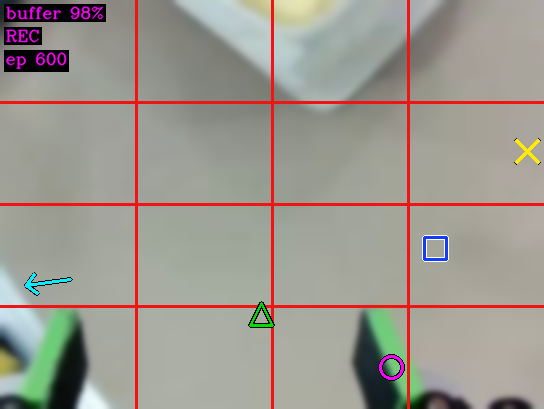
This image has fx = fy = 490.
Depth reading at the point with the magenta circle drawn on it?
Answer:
about 11 centimetres
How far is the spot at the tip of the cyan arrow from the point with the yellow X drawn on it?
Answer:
about 47 centimetres
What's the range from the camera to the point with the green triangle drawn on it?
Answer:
about 38 centimetres
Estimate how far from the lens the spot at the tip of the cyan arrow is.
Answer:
about 44 centimetres
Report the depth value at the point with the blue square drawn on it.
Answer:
about 35 centimetres
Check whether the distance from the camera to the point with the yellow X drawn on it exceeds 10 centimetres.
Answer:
yes
